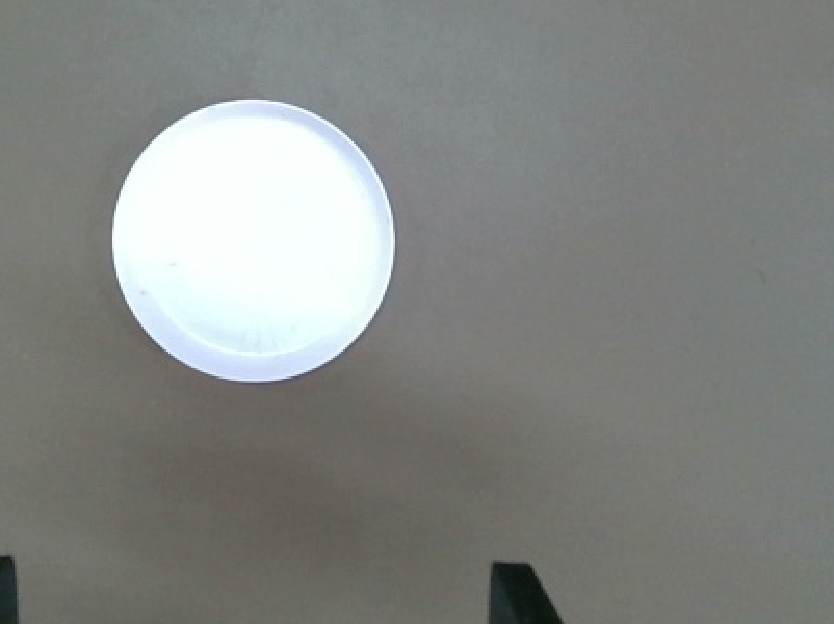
| the white plate breadth | 19.0 cm |
